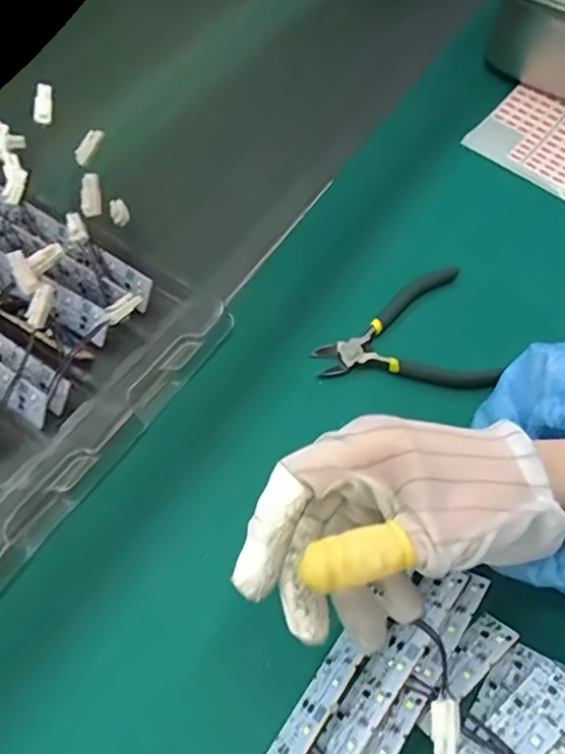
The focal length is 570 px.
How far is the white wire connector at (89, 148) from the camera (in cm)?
40.1
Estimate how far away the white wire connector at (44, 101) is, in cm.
40.3
